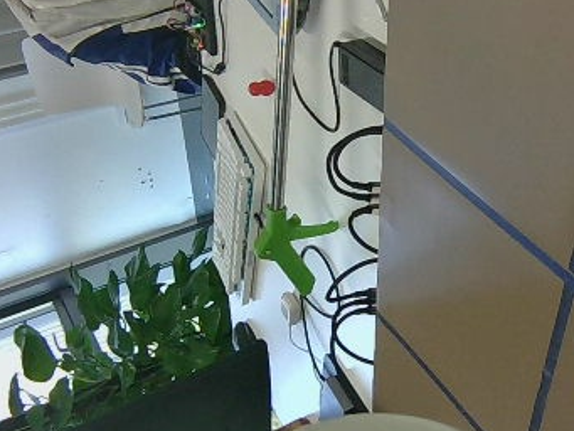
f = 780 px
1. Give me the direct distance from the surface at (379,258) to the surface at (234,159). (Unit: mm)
510
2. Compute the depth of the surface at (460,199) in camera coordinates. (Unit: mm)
622
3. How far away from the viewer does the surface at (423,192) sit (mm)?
672
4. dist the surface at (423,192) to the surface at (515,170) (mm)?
137
